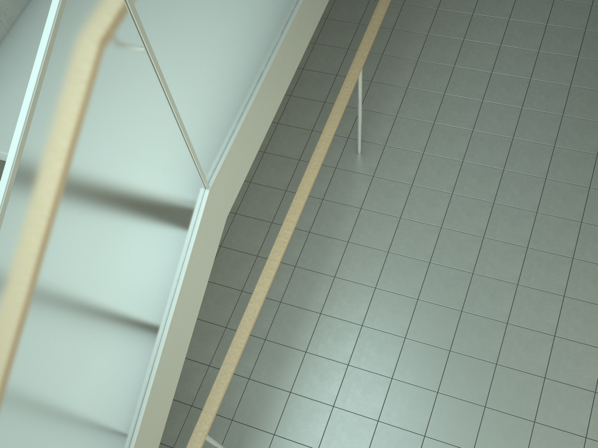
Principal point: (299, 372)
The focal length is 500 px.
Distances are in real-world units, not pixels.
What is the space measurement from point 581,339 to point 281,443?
86.3 inches

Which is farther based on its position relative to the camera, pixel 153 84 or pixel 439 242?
pixel 439 242

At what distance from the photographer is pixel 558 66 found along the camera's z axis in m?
4.20

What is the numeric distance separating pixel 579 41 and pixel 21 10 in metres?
4.30

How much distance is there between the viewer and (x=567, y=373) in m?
3.35

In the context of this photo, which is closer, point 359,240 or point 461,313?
point 461,313

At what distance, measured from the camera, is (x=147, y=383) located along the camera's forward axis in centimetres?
216

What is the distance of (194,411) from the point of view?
11.7 feet

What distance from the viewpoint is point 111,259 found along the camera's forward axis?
66.0 inches

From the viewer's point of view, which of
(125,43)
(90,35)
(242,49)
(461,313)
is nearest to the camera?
(90,35)

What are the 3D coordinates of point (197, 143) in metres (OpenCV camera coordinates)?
(-0.40, -0.91, 1.96)

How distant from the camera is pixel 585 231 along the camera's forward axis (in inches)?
145

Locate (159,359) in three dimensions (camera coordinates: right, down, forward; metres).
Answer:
(-0.61, -0.06, 2.16)

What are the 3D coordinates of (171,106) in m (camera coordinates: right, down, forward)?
(-0.45, -0.93, 1.73)

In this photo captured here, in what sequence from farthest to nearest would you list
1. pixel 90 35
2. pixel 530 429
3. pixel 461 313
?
pixel 461 313 > pixel 530 429 > pixel 90 35

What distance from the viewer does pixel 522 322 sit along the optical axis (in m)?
3.51

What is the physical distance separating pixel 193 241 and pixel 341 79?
3.17 meters

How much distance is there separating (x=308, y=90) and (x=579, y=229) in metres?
2.57

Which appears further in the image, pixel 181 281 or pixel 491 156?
pixel 491 156

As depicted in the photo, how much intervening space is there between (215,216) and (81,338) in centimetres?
92

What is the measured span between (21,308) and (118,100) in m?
0.69

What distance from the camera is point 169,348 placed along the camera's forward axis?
7.28ft

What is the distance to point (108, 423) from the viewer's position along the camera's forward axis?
1.97m
